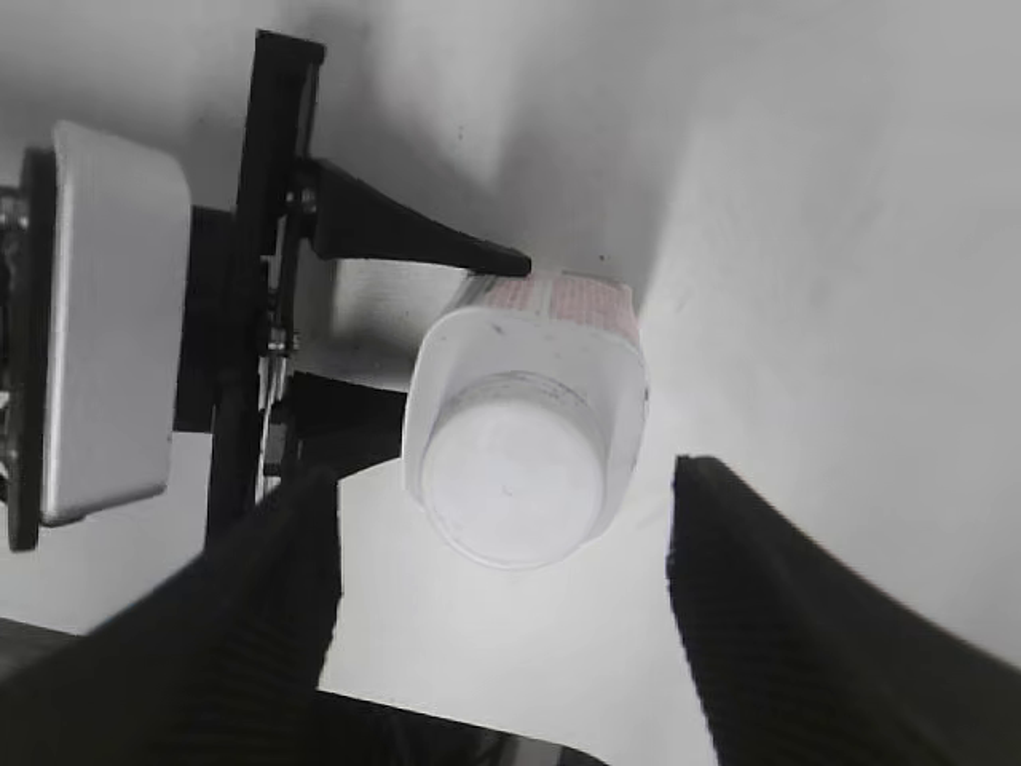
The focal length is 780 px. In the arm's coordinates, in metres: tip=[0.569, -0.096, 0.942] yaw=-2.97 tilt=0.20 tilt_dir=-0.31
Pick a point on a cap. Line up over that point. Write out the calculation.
Cap: pixel (514, 466)
Going straight down, the gripper lands at: (539, 413)
Error right in the image ≈ -0.004 m
Error up in the image ≈ -0.010 m
Image right, in the arm's axes = (cos(yaw), sin(yaw)) = (cos(-2.97), sin(-2.97)) = (-0.985, -0.171)
Image up, in the arm's axes = (-sin(yaw), cos(yaw)) = (0.171, -0.985)
Move = error right · image right + error up · image up = -0.004 · (-0.985, -0.171) + (-0.010) · (0.171, -0.985) = (0.002, 0.011) m
Target = tip + move = (0.569, -0.096) + (0.002, 0.011) = (0.571, -0.085) m
Distance to move = √(0.002² + 0.011²) = 0.011 m
Lined up already (within 0.02 m)? 0.011 < 0.02, so yes
